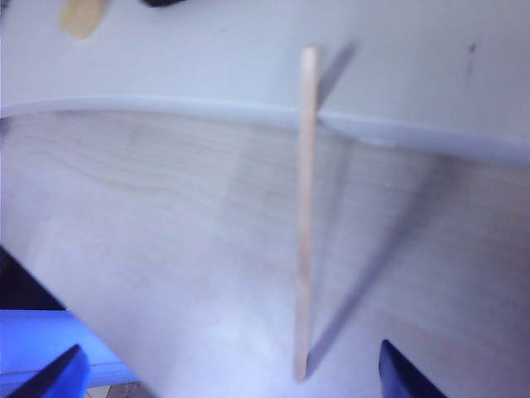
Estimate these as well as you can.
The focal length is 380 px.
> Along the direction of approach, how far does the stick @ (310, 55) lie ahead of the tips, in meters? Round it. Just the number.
0.10
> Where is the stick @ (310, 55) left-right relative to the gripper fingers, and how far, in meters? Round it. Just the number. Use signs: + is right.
+0.02
